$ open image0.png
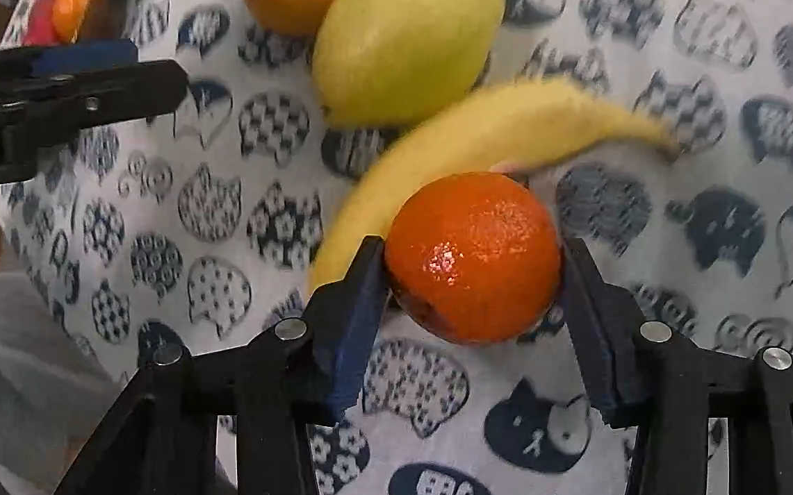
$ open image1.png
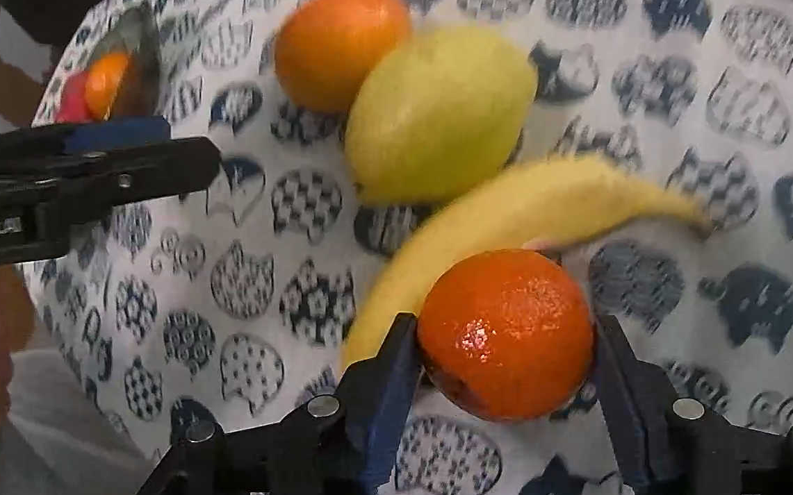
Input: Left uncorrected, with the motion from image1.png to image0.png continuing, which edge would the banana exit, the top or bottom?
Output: top
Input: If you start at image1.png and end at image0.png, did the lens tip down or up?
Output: down
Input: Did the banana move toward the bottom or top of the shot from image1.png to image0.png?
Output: top
